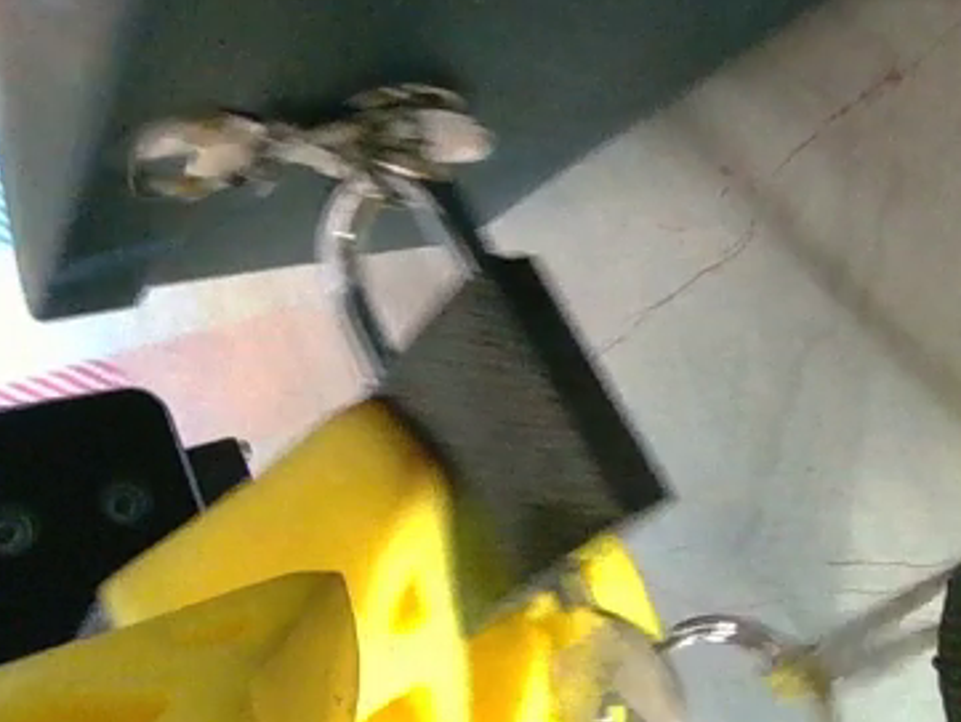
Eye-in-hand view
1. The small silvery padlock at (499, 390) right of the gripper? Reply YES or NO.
NO
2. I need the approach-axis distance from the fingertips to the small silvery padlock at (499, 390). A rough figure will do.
14 mm
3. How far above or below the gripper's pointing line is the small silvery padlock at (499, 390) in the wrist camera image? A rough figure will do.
16 mm up
